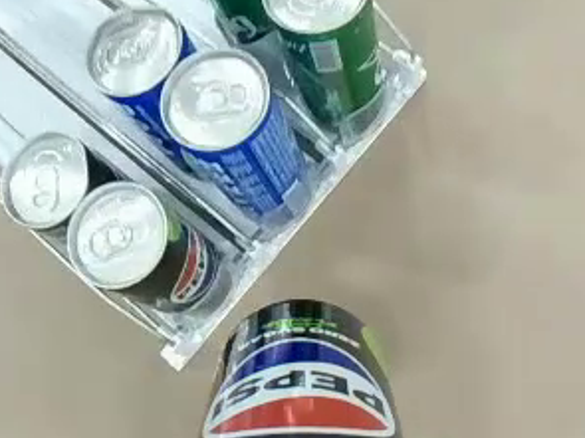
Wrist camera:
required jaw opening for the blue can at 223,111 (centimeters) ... 4.9
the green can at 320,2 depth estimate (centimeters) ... 32.0
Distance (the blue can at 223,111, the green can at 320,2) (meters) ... 0.069
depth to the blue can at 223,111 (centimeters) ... 31.7
